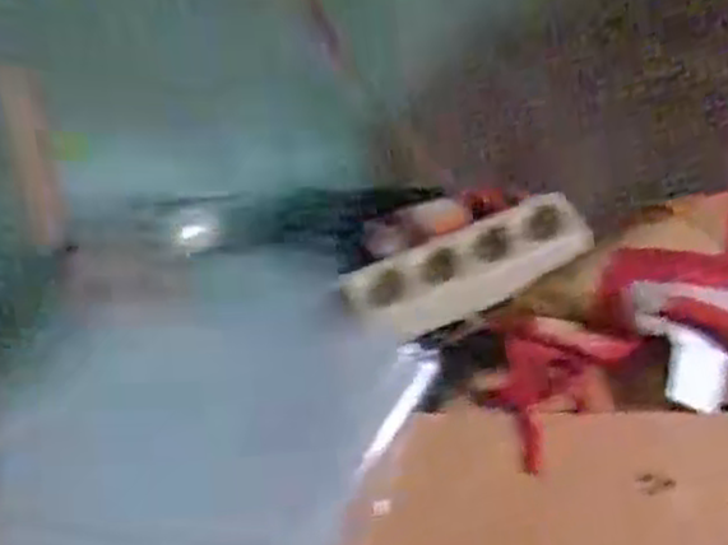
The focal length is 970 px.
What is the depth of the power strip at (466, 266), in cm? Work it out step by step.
Edge pixels: (354, 317), (585, 220)
Real size ≈ 19.1 cm
Size in the image = √((585 − 354)² + (317 − 220)²) = 251 px
Depth = focal length × real size / size in the image = 970 × 19.1 / 251 = 73.8 cm
